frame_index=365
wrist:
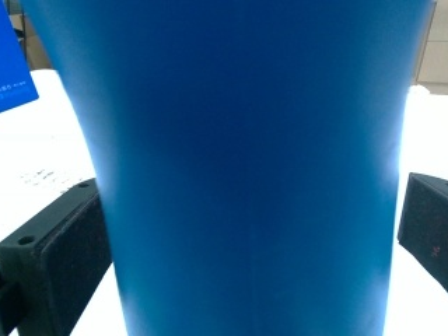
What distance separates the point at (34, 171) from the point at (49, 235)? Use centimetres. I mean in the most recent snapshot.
24.3 centimeters
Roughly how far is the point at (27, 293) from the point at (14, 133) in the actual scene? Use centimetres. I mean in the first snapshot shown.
35.6 centimeters
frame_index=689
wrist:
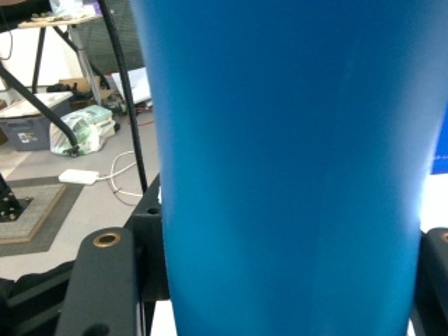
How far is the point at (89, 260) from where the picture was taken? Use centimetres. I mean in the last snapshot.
6.8 centimeters
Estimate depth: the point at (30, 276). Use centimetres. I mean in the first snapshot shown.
6.1 centimeters
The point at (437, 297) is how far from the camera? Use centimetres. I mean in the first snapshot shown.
13.7 centimeters
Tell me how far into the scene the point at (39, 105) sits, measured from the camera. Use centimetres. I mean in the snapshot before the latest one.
43.7 centimeters
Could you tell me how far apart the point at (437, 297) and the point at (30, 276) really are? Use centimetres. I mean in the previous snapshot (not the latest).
16.2 centimeters
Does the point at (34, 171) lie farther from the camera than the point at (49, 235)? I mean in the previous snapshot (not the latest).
yes
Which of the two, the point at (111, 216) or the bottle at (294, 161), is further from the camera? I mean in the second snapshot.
the point at (111, 216)
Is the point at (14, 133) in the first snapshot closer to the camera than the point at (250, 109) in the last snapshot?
no
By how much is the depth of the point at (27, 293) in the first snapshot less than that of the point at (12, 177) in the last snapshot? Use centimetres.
179.3 centimeters
